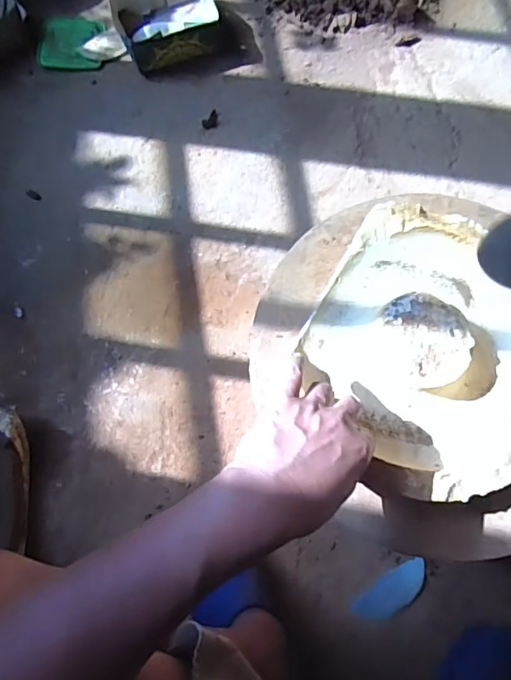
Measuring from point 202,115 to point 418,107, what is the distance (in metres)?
0.432

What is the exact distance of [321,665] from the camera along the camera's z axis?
636 millimetres

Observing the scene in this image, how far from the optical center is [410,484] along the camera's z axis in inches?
16.28

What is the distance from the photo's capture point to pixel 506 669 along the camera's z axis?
0.660 metres

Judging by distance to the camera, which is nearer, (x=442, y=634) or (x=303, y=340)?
(x=303, y=340)

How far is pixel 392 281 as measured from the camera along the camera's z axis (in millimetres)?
524

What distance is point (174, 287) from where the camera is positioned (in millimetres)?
839

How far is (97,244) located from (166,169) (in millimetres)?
199

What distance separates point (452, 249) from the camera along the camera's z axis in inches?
20.50

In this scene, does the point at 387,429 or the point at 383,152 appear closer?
the point at 387,429

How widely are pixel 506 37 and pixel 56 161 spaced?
95.7 cm

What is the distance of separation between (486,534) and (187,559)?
1.094 feet

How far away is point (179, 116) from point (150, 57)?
0.408 feet

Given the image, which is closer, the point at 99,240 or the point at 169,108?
the point at 99,240

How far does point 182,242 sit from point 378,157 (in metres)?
0.414

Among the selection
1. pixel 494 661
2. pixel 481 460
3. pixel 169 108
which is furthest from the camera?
pixel 169 108

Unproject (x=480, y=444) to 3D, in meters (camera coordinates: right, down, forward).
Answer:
(0.211, 0.098, 0.452)

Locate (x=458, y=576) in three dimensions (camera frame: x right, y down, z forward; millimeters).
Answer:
(294, 344, 701)

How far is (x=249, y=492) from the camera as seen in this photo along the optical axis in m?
0.300

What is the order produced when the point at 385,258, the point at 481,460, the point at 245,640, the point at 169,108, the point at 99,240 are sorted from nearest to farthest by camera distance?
the point at 481,460, the point at 385,258, the point at 245,640, the point at 99,240, the point at 169,108

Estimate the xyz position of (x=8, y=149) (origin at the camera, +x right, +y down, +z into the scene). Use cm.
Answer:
(-47.4, -36.7, 92.7)

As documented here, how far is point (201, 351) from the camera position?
2.647 feet

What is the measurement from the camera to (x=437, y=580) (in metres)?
0.698
